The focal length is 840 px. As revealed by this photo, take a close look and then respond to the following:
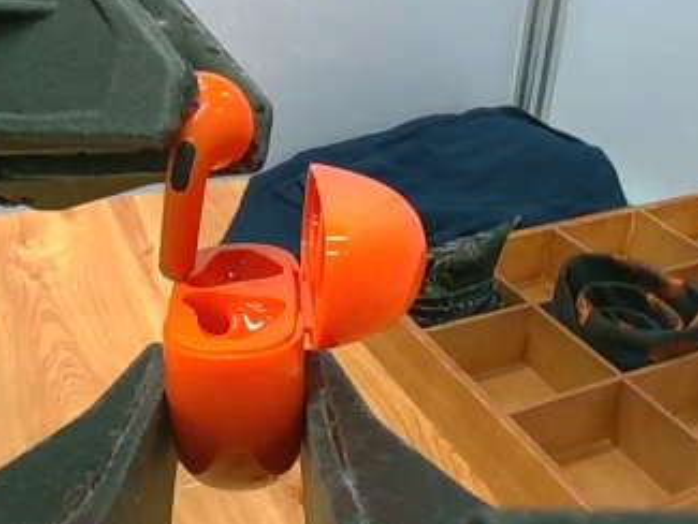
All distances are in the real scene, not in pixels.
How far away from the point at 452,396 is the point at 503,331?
7.9cm

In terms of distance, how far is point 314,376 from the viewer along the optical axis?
0.126 meters

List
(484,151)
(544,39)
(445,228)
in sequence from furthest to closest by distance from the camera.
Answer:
(544,39), (484,151), (445,228)

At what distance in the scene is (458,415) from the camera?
1.611 ft

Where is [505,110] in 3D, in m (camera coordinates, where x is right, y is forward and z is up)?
(0.168, 0.921, 0.164)

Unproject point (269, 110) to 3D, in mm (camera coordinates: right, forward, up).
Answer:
(-13, 138, 25)

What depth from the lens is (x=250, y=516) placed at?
445mm

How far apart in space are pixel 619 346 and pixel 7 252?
478 mm

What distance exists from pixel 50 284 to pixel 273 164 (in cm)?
30.3

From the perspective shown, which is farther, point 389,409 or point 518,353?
point 518,353

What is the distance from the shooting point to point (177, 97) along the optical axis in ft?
0.397

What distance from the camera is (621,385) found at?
491 mm

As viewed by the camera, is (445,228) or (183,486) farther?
(445,228)

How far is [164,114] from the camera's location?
0.395ft

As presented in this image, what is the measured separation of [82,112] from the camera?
0.126m

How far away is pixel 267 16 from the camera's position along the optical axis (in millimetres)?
793

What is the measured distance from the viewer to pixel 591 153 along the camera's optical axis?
31.17 inches

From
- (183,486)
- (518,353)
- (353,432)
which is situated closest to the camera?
(353,432)

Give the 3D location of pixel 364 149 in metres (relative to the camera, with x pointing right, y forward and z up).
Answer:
(0.014, 0.849, 0.114)

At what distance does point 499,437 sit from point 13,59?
14.64 inches

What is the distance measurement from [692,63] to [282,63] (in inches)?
14.73

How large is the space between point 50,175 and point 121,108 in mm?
40

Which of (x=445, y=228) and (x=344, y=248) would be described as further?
(x=445, y=228)
